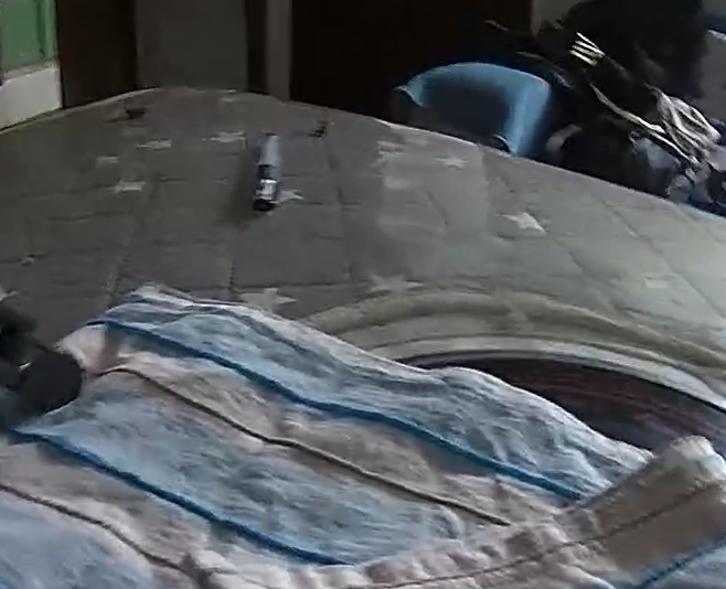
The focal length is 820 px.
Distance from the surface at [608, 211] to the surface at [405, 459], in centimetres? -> about 28.5 cm
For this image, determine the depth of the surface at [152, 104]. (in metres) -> about 0.706 m
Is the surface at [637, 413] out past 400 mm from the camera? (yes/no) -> no
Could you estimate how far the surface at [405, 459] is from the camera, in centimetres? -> about 25.6 cm
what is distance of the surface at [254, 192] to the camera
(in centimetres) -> about 47.1 cm
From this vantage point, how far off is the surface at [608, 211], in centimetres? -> about 48.3 cm
